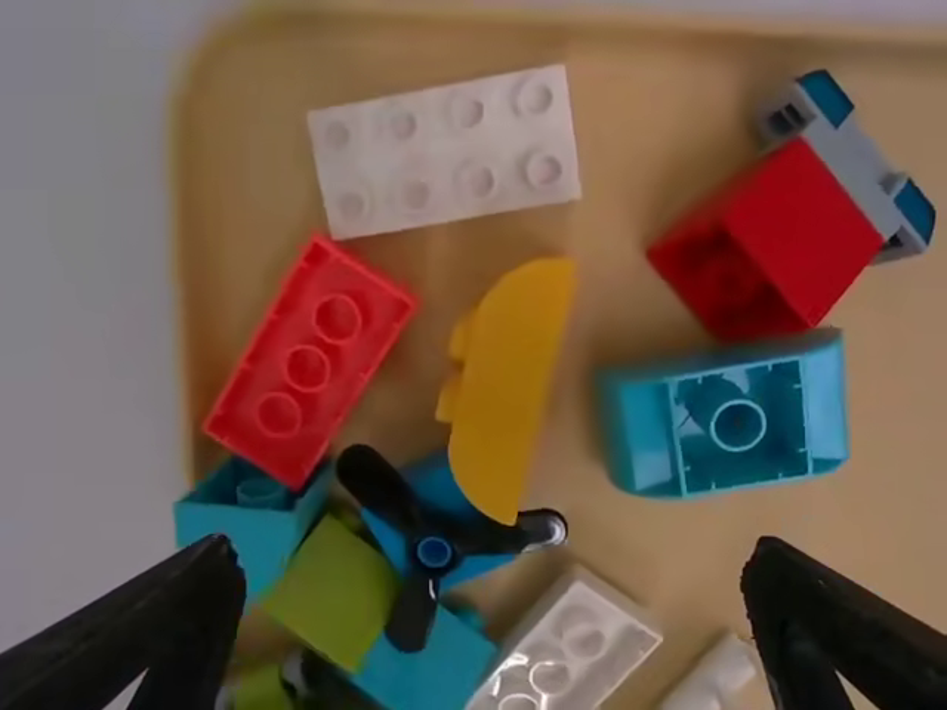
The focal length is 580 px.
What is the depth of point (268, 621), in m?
0.177
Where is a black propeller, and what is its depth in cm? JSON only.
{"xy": [431, 555], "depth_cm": 15.2}
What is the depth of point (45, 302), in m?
0.173
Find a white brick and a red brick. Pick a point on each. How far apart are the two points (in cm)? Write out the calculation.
White brick: pixel (446, 148), depth ≈ 14.6 cm
Red brick: pixel (307, 363), depth ≈ 16.0 cm
Offset across the image ≈ 6.7 cm
Depth offset = 16.0 − 14.6 = 1.4 cm
Total distance = √(offset across the image² + depth offset²) = √(6.7² + 1.4²) = 6.8 cm
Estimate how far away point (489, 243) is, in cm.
15.7
